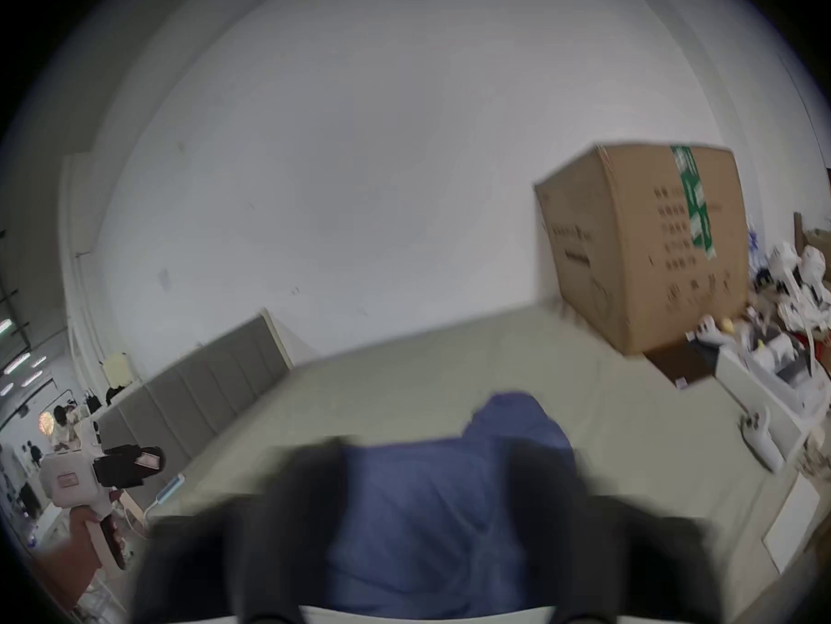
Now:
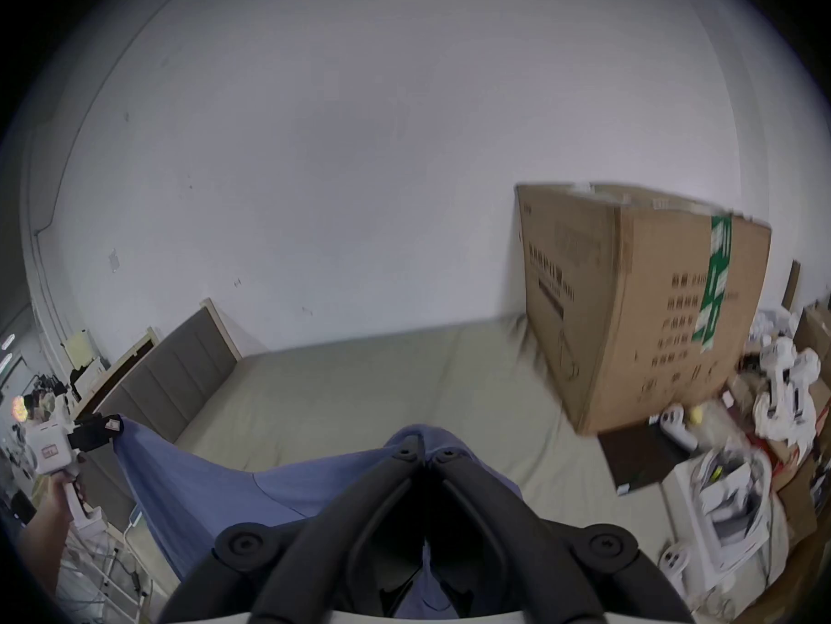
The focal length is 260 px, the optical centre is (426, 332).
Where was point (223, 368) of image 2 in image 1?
[275, 372]
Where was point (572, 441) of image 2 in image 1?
[622, 363]
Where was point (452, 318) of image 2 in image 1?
[495, 307]
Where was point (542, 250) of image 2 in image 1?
[562, 223]
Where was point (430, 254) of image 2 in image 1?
[470, 249]
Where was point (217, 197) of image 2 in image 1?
[278, 215]
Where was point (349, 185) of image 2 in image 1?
[397, 198]
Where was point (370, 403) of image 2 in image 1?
[429, 370]
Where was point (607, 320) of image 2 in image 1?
[616, 230]
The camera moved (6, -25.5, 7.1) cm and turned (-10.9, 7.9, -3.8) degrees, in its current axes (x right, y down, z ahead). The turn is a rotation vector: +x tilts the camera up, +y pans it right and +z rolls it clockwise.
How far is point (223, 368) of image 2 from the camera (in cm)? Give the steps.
Match in image 1: (275, 372)
Lens distortion: too large to triangulate
Estimated depth: about 108.6 cm
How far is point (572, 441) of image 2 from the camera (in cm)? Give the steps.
Match in image 1: (622, 363)
Lens distortion: too large to triangulate
Estimated depth: about 50.6 cm
